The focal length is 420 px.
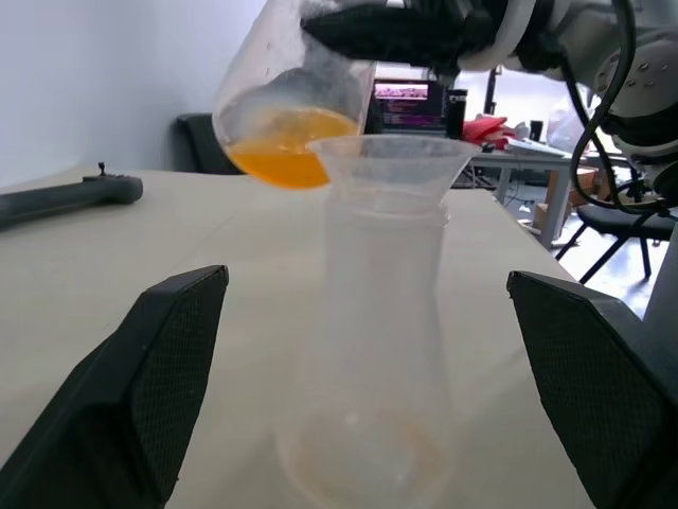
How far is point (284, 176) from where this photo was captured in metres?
0.25

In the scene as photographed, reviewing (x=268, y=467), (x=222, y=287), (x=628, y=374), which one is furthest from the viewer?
(x=268, y=467)

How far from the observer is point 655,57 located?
9.57 inches

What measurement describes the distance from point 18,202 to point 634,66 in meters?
0.62

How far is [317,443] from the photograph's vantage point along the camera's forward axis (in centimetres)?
21.3

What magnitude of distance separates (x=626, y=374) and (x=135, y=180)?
2.198 ft

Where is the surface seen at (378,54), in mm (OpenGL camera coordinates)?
(24, 117, -244)

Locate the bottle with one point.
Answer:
(373, 351)

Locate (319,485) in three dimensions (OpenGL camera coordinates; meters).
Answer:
(-0.008, -0.106, -0.191)

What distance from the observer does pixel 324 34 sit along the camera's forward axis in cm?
23.7

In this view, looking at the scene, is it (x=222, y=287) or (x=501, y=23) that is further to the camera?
(x=501, y=23)

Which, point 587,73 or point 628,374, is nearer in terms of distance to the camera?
point 628,374

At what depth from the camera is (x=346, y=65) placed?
246 mm

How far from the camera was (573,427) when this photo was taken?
0.07 meters

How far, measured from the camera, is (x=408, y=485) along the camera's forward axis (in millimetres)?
193

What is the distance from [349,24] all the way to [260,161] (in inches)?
3.59

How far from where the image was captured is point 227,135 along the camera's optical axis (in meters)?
0.25

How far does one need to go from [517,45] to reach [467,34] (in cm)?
3.4
